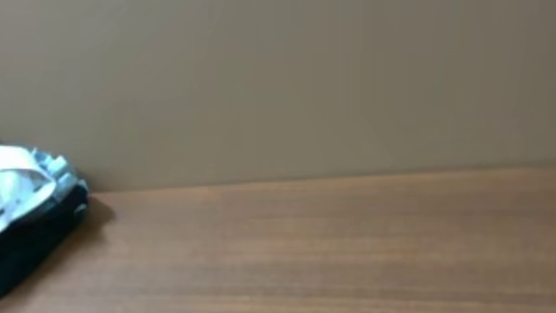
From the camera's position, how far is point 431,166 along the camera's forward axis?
2.035 ft

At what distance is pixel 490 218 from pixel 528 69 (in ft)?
0.51

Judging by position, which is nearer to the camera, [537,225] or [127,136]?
[537,225]

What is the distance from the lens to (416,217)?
536 mm

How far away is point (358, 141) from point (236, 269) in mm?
211

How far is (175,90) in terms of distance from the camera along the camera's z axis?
0.69 m

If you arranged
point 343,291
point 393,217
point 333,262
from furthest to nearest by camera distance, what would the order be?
point 393,217 → point 333,262 → point 343,291

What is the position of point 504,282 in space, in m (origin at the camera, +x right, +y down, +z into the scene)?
(0.170, 0.094, 0.415)

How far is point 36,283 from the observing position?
1.905 feet

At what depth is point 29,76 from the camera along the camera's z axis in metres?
0.75

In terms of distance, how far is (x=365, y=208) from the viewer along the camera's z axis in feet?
1.89

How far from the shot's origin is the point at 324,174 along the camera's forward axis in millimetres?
670

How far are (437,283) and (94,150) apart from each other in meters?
0.51

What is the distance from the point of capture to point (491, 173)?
0.58 m

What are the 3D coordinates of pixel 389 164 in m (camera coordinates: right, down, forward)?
(0.126, 0.010, 0.636)

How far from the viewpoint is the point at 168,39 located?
0.66 meters

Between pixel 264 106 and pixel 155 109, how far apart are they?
0.14 m

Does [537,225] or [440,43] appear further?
[440,43]

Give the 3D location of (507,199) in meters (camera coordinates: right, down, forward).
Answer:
(0.217, 0.041, 0.526)

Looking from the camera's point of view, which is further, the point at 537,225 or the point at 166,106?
the point at 166,106

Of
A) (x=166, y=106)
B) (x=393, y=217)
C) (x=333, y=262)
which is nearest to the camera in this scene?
(x=333, y=262)

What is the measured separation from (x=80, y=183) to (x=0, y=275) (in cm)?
15.6

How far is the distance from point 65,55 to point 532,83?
0.54 m
